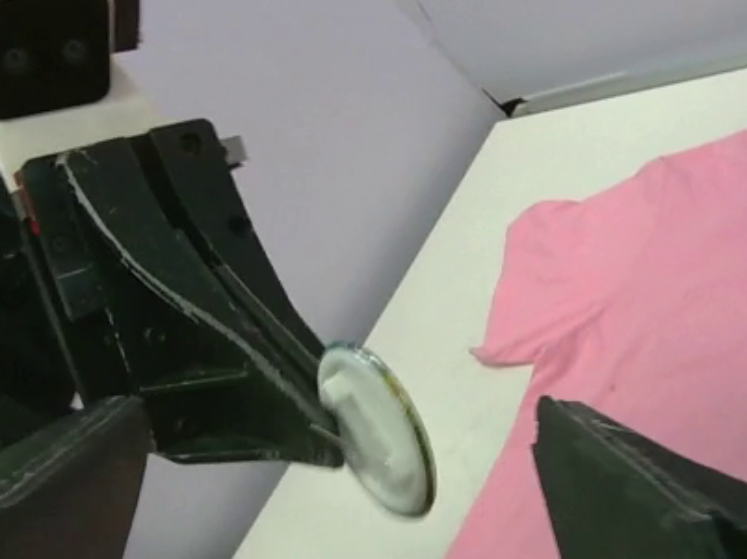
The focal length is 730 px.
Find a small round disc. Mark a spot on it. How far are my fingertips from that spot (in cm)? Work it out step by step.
Where the fingertips would meet: pixel (329, 384), depth ≈ 14.9 cm
Small round disc: pixel (381, 433), depth ≈ 16.4 cm
Forward = object depth - fingertip depth = 16.4 - 14.9 = 1.5 cm
Right of the fingertips ≈ 1.1 cm
Down from the fingertips ≈ 1.3 cm
Distance = √(forward² + right² + down²) = √(1.5² + 1.1² + 1.3²) = 2.3 cm
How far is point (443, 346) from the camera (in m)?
0.75
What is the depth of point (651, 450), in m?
0.11
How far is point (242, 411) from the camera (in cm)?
21.1
